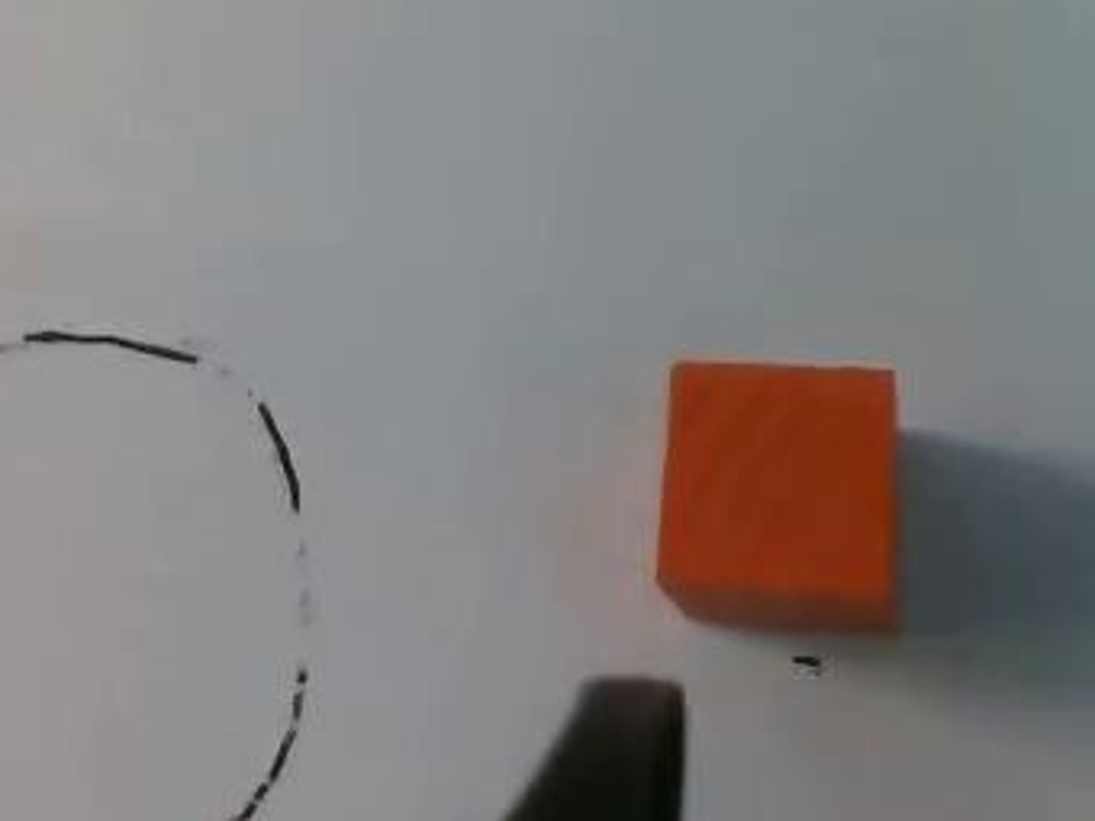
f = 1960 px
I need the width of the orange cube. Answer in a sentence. The physical width of the orange cube comes out to 47 millimetres.
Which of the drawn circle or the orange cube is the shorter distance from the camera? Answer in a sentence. In the comparison between the drawn circle and the orange cube, the closer to the camera is the orange cube.
